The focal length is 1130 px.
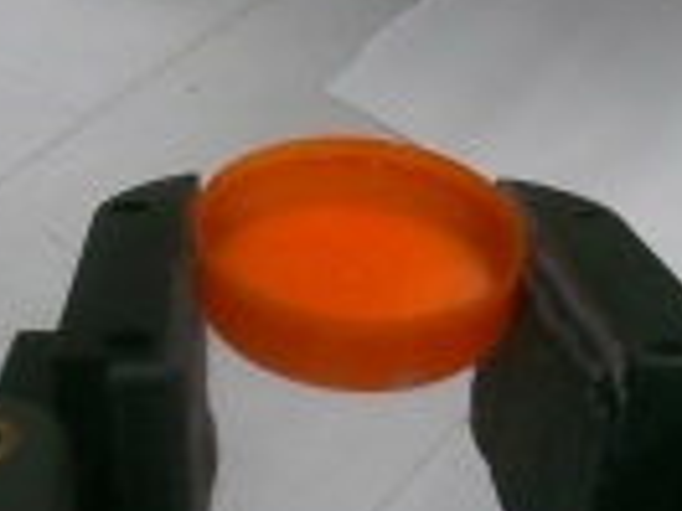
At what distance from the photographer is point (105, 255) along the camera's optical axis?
0.096 metres

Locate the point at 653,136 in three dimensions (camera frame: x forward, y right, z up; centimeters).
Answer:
(23.1, 6.2, 2.3)

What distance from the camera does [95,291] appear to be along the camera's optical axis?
0.090 metres

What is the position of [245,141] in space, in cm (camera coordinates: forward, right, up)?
(21.8, -1.9, 2.1)

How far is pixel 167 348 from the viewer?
82 mm

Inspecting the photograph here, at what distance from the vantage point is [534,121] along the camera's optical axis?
0.230 m

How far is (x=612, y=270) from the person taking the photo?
0.322 feet

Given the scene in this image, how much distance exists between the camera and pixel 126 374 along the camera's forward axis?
79 mm

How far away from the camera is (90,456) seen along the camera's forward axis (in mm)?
81

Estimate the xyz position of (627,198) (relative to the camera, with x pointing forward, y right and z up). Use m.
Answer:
(0.219, 0.054, 0.010)

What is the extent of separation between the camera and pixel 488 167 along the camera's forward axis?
22.0cm

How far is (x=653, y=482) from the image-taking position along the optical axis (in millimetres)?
85
